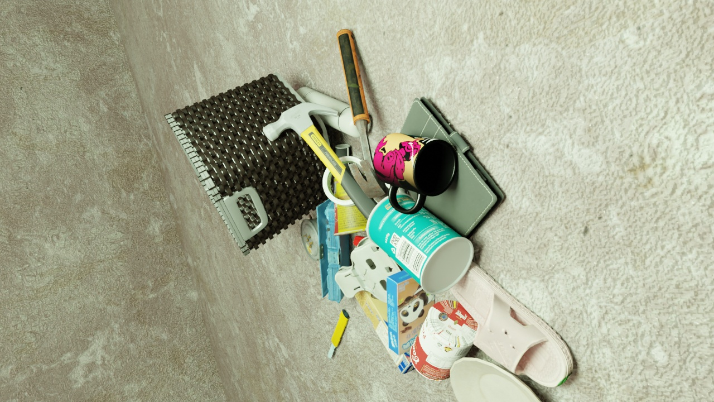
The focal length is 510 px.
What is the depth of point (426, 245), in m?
0.75
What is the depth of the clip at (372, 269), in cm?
98.9
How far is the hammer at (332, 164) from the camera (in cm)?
91.5
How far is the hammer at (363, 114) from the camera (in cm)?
87.5
